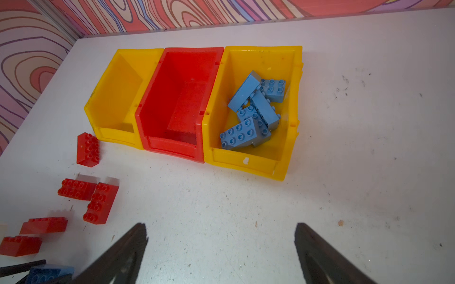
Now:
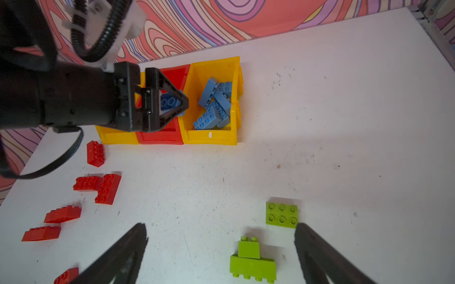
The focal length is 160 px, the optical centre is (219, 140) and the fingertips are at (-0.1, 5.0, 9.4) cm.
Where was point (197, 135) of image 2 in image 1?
[226, 157]
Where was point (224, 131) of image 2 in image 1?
[268, 160]
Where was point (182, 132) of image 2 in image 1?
[205, 148]
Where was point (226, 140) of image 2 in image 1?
[268, 173]
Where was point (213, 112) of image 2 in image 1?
[252, 127]
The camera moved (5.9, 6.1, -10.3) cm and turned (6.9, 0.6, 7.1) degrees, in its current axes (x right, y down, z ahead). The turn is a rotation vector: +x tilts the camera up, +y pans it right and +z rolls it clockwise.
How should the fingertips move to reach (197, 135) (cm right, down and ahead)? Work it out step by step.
Match in image 1: (226, 157)
Lens distortion: small
Without the rotation = (226, 157) rotated by (-6.9, -0.6, -7.1) degrees = (228, 176)
Shift in y = 176 - 135 = 41 px
Pixels from centre = 176 - 140 = 36 px
Depth = (focal length * move down - pixels from centre * move ahead) / shift = (160 * 6.1 - 36 * (-10.3)) / 41 = (976 - (-370.8)) / 41 = 1346.8 / 41 = 32.8 cm
Right of the camera = (x - centre x) * depth / focal length = (197 - 219) * 32.8 / 160 = -4.5 cm
Down from the camera = (y - centre y) * depth / focal length = (135 - 140) * 32.8 / 160 = -1.0 cm
Offset = (right, down, depth) - fingertips = (-4.5, -1.0, 32.8) - (-0.1, 5.0, 9.4) = (-4.4, -6.0, 23.4) cm
Between the fingers? no
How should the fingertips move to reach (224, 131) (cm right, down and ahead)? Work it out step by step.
Match in image 1: (268, 160)
Lens distortion: small
Without the rotation = (268, 160) rotated by (-6.9, -0.6, -7.1) degrees = (270, 174)
Shift in x = 270 - 224 = 46 px
Pixels from centre = 270 - 219 = 51 px
Depth = (focal length * move right - pixels from centre * move ahead) / shift = (160 * 5.9 - 51 * (-10.3)) / 46 = (944 - (-525.3)) / 46 = 1469.3 / 46 = 31.9 cm
Right of the camera = (x - centre x) * depth / focal length = (224 - 219) * 31.9 / 160 = 1.0 cm
Down from the camera = (y - centre y) * depth / focal length = (131 - 140) * 31.9 / 160 = -1.8 cm
Offset = (right, down, depth) - fingertips = (1.0, -1.8, 31.9) - (-0.1, 5.0, 9.4) = (1.1, -6.8, 22.5) cm
Between the fingers? no
